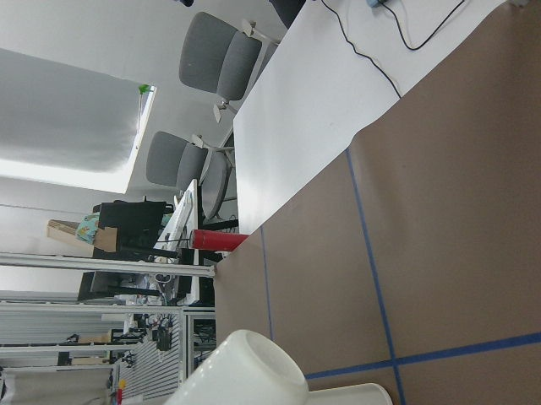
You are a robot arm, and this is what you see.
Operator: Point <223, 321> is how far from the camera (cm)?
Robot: 126.1 cm.
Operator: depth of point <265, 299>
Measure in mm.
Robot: 1011 mm.
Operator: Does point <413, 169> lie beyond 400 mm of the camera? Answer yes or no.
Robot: Yes.
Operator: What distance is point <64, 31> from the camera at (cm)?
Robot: 261.3 cm.
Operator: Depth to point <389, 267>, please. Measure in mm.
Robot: 634 mm.
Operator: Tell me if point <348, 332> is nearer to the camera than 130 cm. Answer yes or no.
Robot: Yes.
